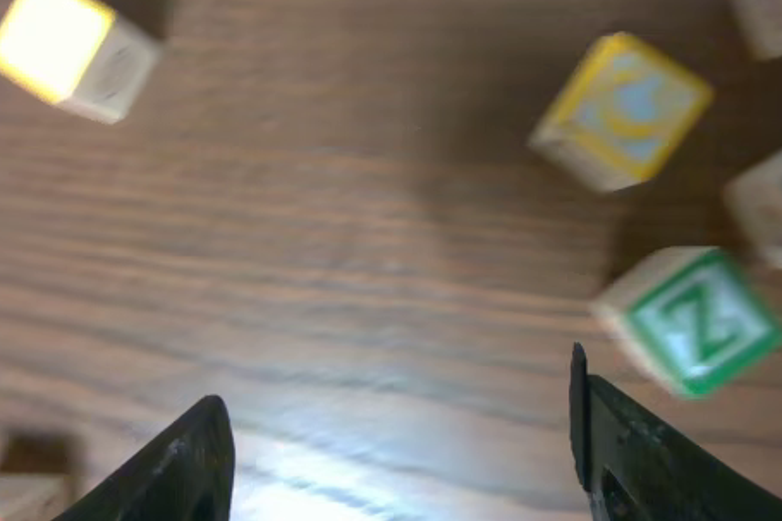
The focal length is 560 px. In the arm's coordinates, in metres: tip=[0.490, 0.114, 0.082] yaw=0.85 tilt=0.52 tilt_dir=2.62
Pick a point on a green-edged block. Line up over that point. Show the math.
Green-edged block: at (696, 329)
Spot straight below the gripper: (418, 361)
Error right in the image ≈ 0.074 m
Error up in the image ≈ 0.014 m
Image right, in the arm's axes = (cos(yaw), sin(yaw)) = (cos(0.85), sin(0.85)) = (0.660, 0.751)
Image up, in the arm's axes = (-sin(yaw), cos(yaw)) = (-0.751, 0.660)
Move = error right × image right + error up × image up = 0.074 × (0.660, 0.751) + 0.014 × (-0.751, 0.660) = (0.038, 0.065) m
Goal = tip + move = (0.490, 0.114) + (0.038, 0.065) = (0.528, 0.179) m
Length of the move = √(0.038² + 0.065²) = 0.075 m
Lined up to begin with (within 0.02 m)? 0.075 ≥ 0.02, so no
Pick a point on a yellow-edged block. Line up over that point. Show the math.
Yellow-edged block: at (67, 49)
Spot straight below the gripper: (418, 361)
Error right in the image ≈ -0.101 m
Error up in the image ≈ 0.094 m
Image right, in the arm's axes = (cos(yaw), sin(yaw)) = (cos(0.85), sin(0.85)) = (0.660, 0.751)
Image up, in the arm's axes = (-sin(yaw), cos(yaw)) = (-0.751, 0.660)
Move = error right × image right + error up × image up = -0.101 × (0.660, 0.751) + 0.094 × (-0.751, 0.660) = (-0.137, -0.014) m
Goal = tip + move = (0.490, 0.114) + (-0.137, -0.014) = (0.353, 0.100) m
Length of the move = √((-0.137)² + (-0.014)²) = 0.138 m
Lined up to begin with (within 0.02 m)? 0.138 ≥ 0.02, so no
